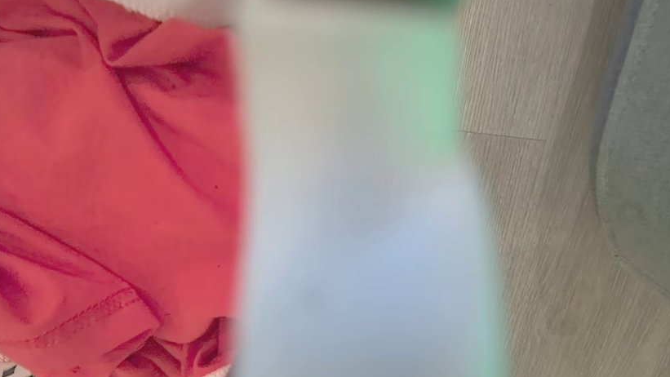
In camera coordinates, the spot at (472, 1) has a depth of 14.0 inches.
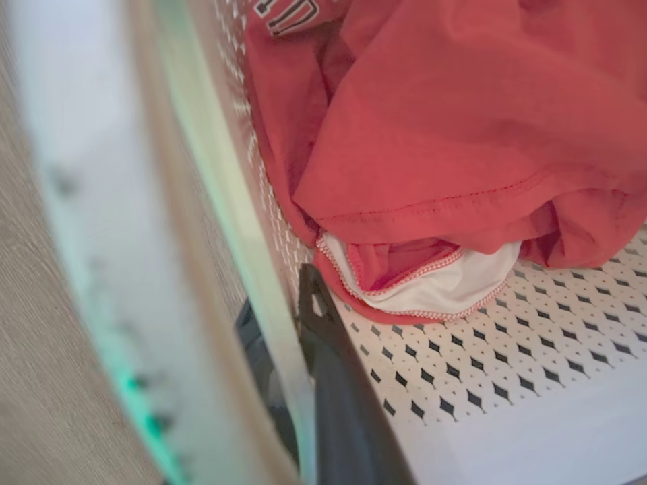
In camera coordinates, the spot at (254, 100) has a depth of 5.2 inches.
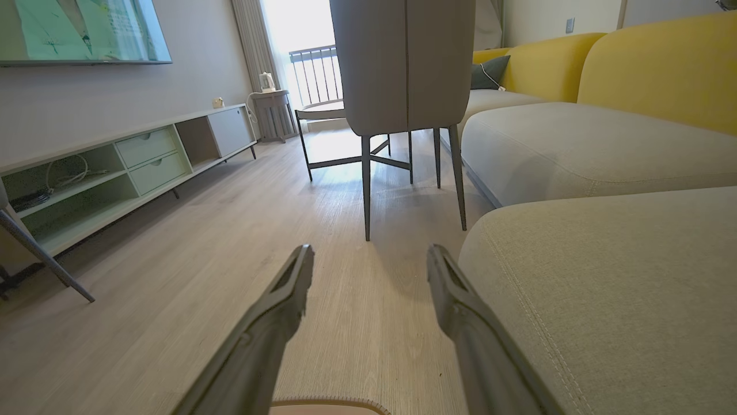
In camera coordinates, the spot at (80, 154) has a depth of 57.4 inches.
